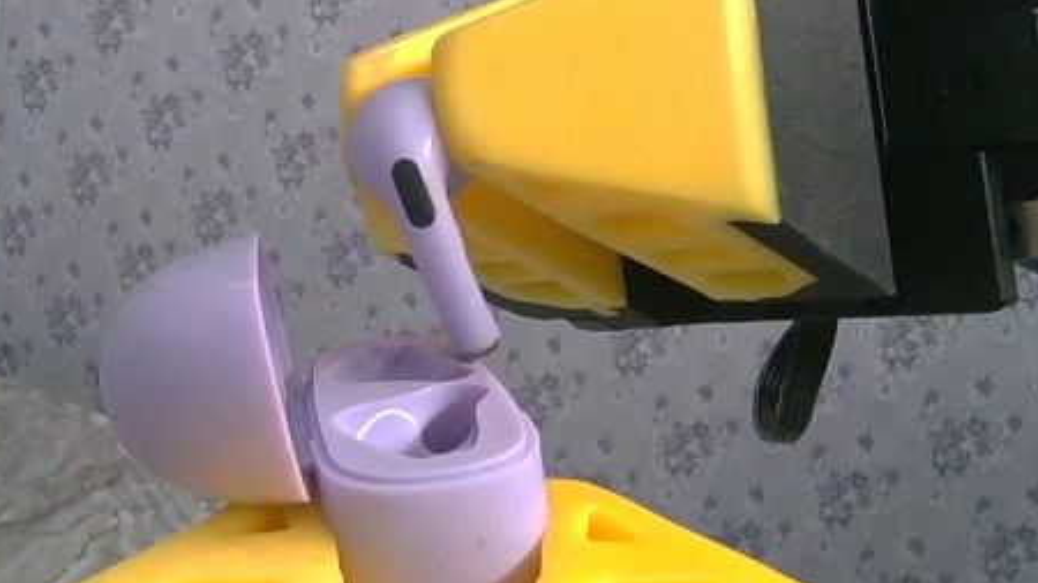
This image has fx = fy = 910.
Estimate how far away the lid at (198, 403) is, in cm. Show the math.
True span ≈ 2.3 cm
Edges: (179, 262), (211, 497)
Span in pixels = √((211 - 179)² + (497 - 262)²) = 237 px
Distance = focal length × true span / span in pixels = 910 × 2.3 / 237 = 8.8 cm
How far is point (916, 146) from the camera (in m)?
0.138
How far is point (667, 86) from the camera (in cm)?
10.1
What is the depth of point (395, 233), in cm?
12.4
